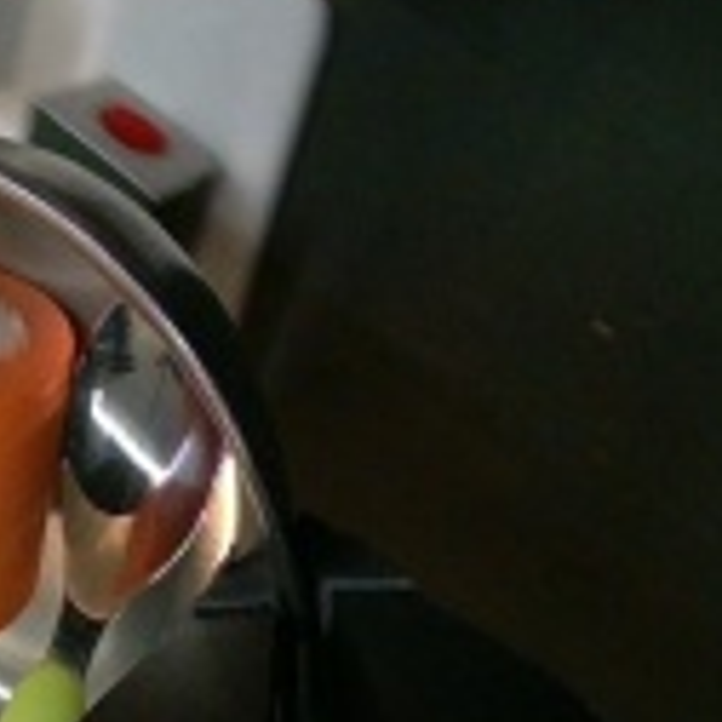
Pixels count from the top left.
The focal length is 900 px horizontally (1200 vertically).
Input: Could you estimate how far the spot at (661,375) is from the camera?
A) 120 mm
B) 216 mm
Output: B
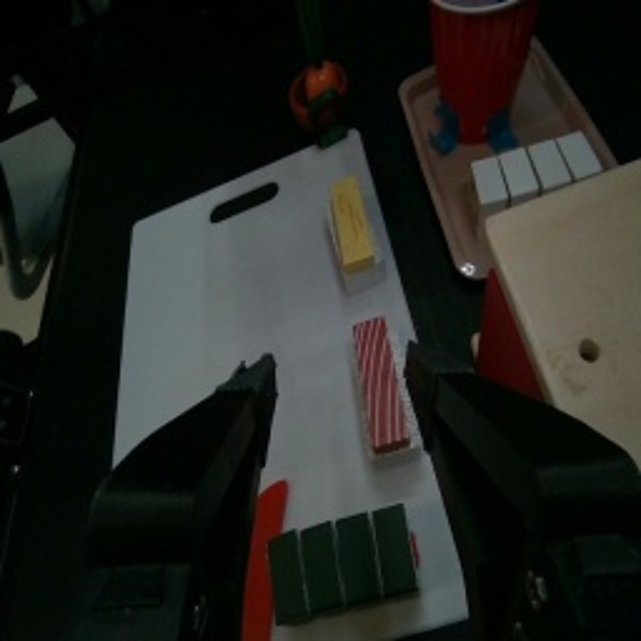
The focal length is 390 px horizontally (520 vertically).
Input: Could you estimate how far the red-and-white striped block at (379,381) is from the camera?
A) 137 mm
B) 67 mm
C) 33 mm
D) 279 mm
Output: D
